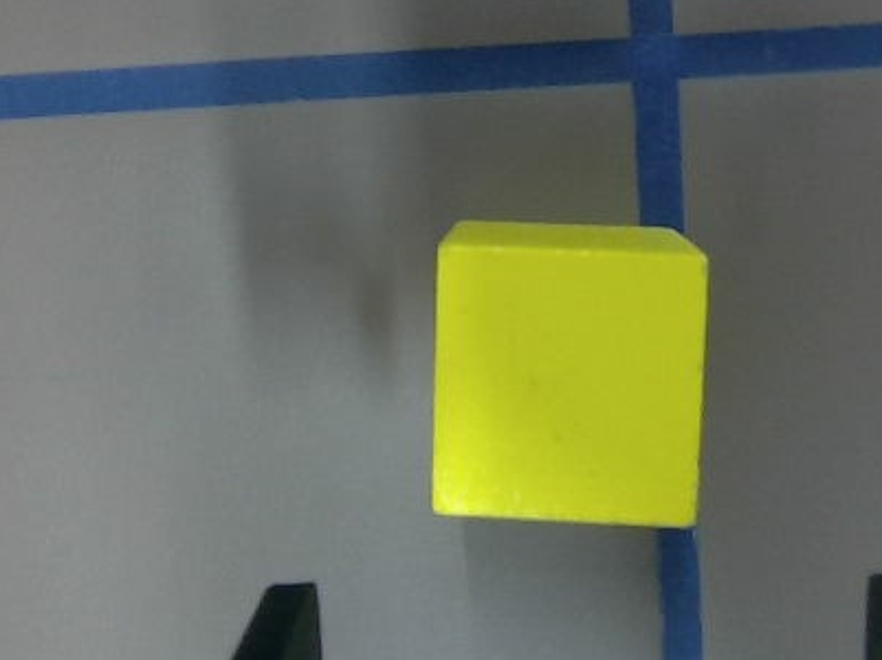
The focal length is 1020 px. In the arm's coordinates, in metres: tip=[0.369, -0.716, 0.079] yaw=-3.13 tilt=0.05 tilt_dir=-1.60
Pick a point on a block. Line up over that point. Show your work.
Block: at (570, 326)
Going straight down, the gripper lands at: (565, 472)
Gap right in the image ~ -0.001 m
Gap up in the image ~ 0.042 m
Image right, in the arm's axes = (cos(yaw), sin(yaw)) = (cos(-3.13), sin(-3.13)) = (-1.000, -0.012)
Image up, in the arm's axes = (-sin(yaw), cos(yaw)) = (0.012, -1.000)
Move = gap right * image right + gap up * image up = -0.001 * (-1.000, -0.012) + 0.042 * (0.012, -1.000) = (0.002, -0.042) m
New position = tip + move = (0.369, -0.716) + (0.002, -0.042) = (0.371, -0.758) m
Distance to move = sqrt(0.002**2 + (-0.042)**2) = 0.042 m
Lined up before moving (within 0.02 m)? 0.042 >= 0.02, so no
